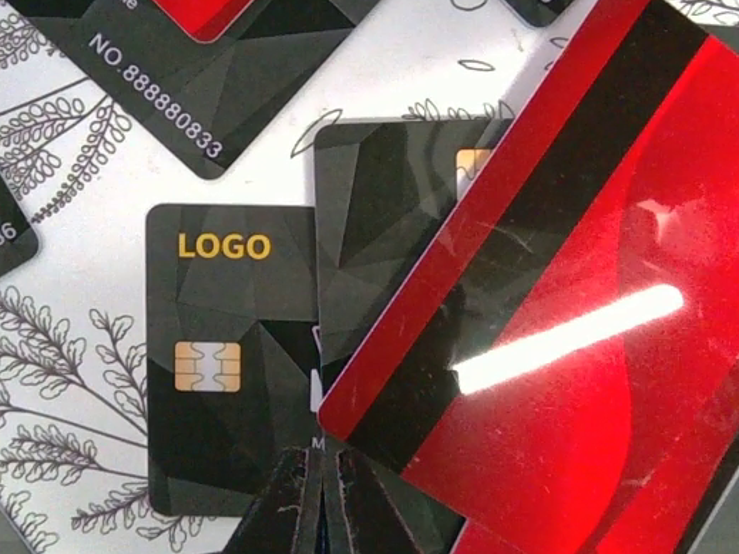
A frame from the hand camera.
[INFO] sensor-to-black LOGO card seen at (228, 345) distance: 102 mm
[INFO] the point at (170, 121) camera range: 96 mm
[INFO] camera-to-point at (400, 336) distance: 102 mm
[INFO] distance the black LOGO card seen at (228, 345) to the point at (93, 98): 46 mm
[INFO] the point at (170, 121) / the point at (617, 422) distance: 89 mm
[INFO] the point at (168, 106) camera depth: 96 mm
